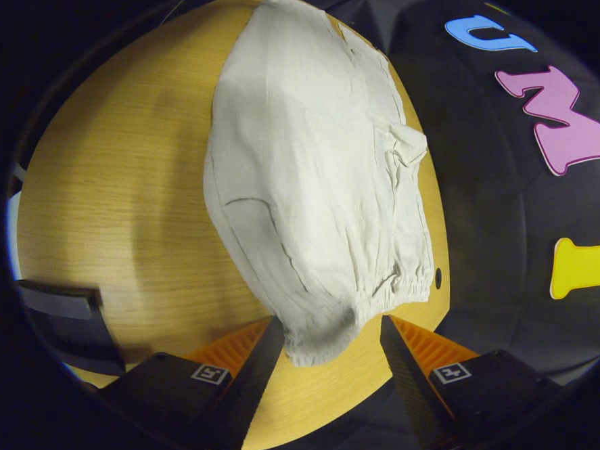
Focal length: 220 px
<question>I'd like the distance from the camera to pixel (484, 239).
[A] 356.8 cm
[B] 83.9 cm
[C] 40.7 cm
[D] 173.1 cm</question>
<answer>[C]</answer>
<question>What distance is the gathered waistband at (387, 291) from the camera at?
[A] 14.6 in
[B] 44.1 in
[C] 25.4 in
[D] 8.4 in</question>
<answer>[D]</answer>
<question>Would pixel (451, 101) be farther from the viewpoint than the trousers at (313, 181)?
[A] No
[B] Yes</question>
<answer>[B]</answer>
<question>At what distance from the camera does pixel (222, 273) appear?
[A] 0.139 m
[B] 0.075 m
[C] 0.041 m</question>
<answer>[A]</answer>
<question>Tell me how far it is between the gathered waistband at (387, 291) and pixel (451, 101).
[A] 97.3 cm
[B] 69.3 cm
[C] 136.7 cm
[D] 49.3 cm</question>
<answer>[B]</answer>
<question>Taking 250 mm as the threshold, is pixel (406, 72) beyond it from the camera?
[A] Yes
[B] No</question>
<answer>[A]</answer>
